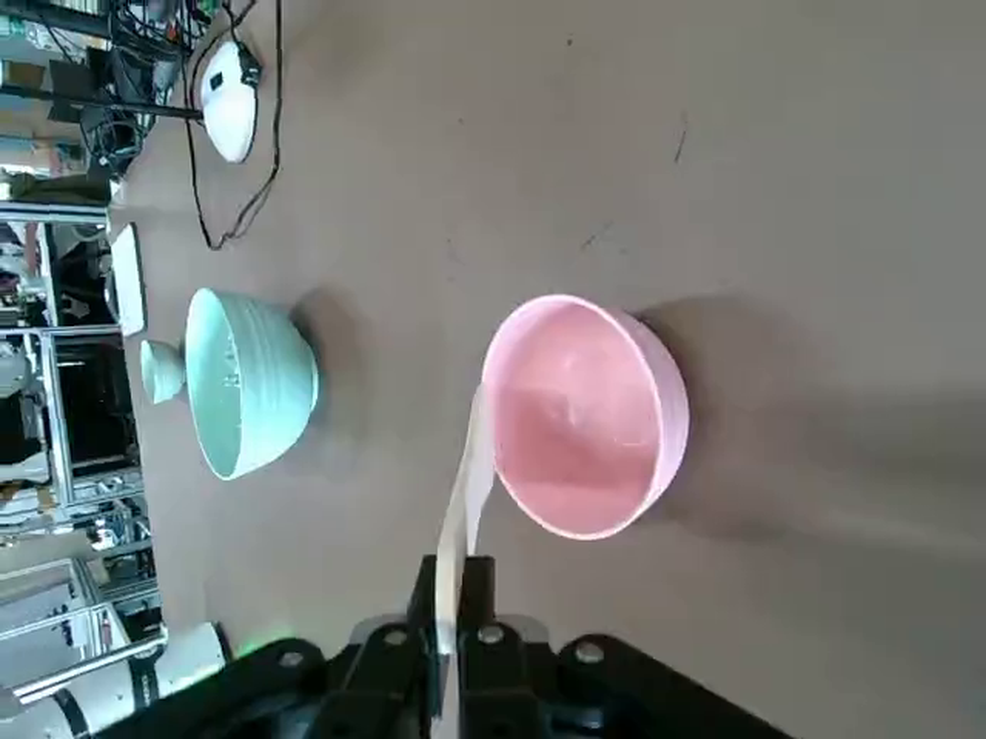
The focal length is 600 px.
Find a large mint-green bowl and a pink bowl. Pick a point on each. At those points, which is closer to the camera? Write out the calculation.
Large mint-green bowl: pixel (251, 373), depth ≈ 54.4 cm
Pink bowl: pixel (583, 385), depth ≈ 33.2 cm
Depths: 33.2 < 54.4
Answer: pink bowl
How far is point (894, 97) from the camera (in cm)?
22.0
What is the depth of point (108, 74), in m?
1.25
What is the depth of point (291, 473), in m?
0.74
